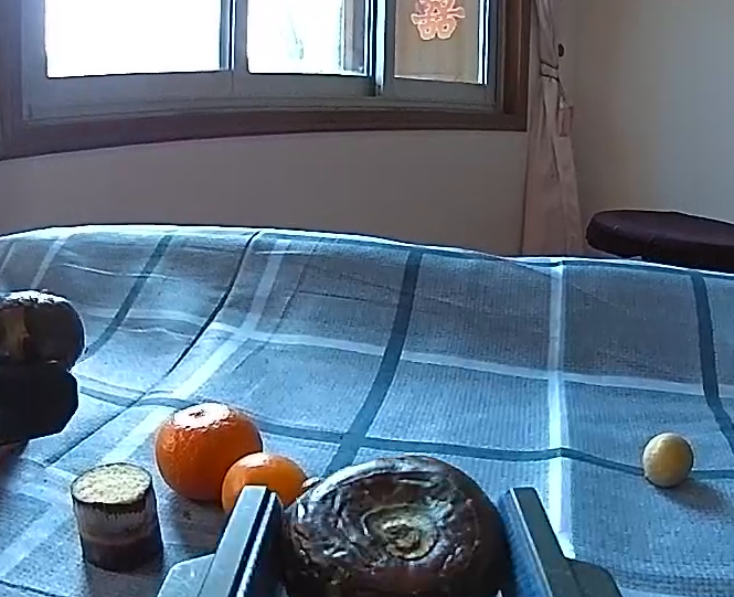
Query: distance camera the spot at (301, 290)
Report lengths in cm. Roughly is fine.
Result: I'd say 49cm.
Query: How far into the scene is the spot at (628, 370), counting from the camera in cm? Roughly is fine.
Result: Roughly 41cm.
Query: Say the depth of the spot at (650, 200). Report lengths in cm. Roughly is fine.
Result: It's 242cm away.
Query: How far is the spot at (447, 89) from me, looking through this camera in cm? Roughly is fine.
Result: It's about 219cm away.
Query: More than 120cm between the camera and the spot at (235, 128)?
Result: yes
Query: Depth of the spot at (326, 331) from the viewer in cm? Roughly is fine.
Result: Approximately 46cm.
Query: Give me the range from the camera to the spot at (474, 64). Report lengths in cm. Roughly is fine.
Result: About 235cm.
